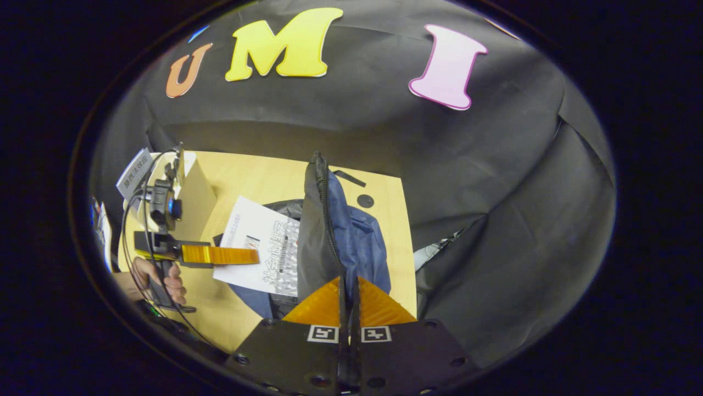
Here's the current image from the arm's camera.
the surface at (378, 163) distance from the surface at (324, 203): 498 mm
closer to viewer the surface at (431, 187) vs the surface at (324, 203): the surface at (324, 203)
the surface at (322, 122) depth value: 462 mm
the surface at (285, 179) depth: 578 mm
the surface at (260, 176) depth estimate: 570 mm
